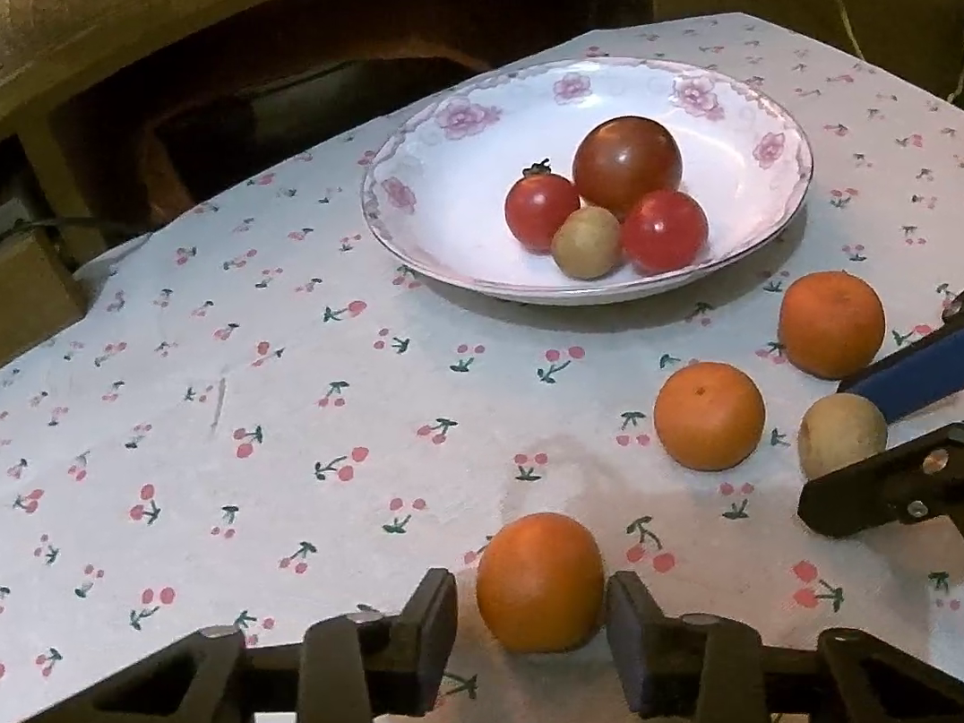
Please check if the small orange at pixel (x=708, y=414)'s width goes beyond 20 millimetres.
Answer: Yes
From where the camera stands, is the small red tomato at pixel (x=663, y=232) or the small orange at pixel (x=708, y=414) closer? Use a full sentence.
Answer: In the depth comparison of the small red tomato at pixel (x=663, y=232) and the small orange at pixel (x=708, y=414), the closer one is the small orange.
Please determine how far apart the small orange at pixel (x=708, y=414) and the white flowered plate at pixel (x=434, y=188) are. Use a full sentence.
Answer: The small orange at pixel (x=708, y=414) and the white flowered plate at pixel (x=434, y=188) are 170 millimetres apart.
